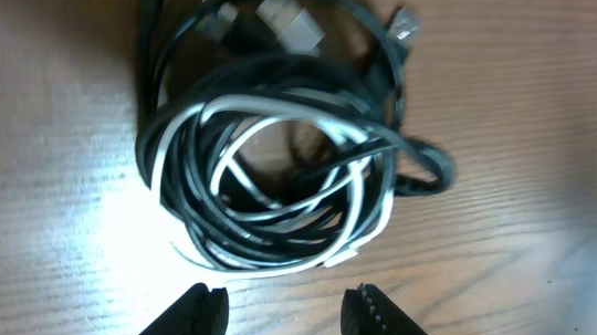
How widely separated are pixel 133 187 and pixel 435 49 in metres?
0.15

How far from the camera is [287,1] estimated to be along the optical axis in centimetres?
14.0

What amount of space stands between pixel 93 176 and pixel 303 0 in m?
0.11

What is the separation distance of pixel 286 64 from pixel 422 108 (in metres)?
0.08

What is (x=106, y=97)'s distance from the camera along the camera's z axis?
12.9 cm

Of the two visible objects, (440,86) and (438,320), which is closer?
(440,86)

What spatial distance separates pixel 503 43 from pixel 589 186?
0.530 ft

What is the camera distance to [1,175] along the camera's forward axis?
0.12m

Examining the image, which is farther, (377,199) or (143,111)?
(377,199)

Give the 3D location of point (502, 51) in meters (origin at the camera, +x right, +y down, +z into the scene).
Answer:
(0.105, -0.060, 0.191)

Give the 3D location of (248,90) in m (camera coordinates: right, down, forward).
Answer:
(-0.017, -0.026, 0.121)

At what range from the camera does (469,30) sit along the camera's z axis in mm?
177

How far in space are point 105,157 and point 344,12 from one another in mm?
112

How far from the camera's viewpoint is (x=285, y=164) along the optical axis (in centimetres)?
16.8

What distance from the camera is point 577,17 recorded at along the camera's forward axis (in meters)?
0.20

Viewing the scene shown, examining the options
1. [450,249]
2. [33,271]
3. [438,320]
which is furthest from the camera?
[438,320]

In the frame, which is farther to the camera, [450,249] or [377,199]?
[450,249]

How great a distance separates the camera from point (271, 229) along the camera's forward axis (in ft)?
0.53

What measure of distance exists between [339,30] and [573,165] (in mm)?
210

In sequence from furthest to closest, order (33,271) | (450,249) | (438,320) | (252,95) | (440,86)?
(438,320), (450,249), (440,86), (33,271), (252,95)

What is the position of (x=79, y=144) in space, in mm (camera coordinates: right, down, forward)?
(-82, -9, 131)

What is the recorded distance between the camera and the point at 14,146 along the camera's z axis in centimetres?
12.3

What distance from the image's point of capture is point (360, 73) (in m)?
0.16
